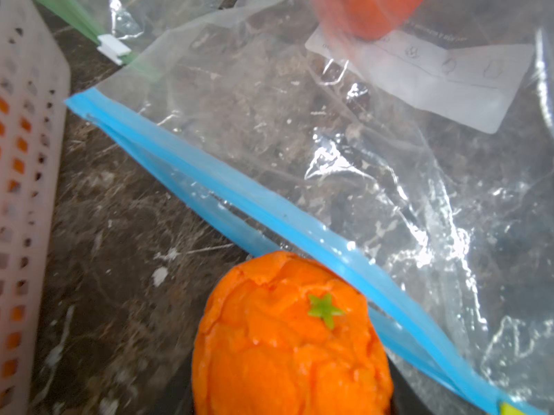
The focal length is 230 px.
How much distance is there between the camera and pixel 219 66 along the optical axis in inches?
6.65

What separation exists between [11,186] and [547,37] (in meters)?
0.349

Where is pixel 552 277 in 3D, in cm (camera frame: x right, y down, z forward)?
(15.8, 3.7, 12.7)

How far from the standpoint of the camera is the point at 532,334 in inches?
4.74

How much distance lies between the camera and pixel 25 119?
0.390ft

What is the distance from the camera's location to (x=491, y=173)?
5.62 inches

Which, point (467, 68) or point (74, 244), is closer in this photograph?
point (74, 244)

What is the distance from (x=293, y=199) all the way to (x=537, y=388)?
0.513 feet

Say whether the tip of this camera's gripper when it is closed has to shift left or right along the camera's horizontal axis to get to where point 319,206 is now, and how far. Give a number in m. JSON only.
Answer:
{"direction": "right", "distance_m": 0.022}

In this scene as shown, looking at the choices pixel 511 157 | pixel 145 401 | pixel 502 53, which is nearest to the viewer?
pixel 145 401

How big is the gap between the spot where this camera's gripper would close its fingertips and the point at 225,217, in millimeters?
72

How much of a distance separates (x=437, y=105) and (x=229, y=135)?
14.4 centimetres

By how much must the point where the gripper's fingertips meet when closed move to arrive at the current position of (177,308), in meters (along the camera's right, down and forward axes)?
(-0.058, 0.002, 0.034)

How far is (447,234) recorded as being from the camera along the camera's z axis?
0.441 ft

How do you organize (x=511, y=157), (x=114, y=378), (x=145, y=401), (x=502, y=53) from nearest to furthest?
(x=145, y=401)
(x=114, y=378)
(x=511, y=157)
(x=502, y=53)

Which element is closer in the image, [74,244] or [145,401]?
[145,401]

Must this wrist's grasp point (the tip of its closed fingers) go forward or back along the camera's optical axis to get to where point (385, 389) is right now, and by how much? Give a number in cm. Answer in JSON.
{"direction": "back", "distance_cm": 3.2}

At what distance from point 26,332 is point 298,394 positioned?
14.0cm

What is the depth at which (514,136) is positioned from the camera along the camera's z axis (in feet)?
0.487

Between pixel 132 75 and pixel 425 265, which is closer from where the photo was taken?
pixel 425 265

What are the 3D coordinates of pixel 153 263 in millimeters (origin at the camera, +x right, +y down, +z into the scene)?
(-71, 30, 137)

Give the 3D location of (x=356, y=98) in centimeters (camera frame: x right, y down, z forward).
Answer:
(5.6, -7.1, 15.9)

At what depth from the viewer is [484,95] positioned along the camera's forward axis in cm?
15.7

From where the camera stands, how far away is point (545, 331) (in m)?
0.121

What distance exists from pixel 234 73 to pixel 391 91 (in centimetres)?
11.1

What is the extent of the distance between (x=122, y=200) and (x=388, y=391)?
6.29 inches

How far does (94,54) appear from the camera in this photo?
17.6cm
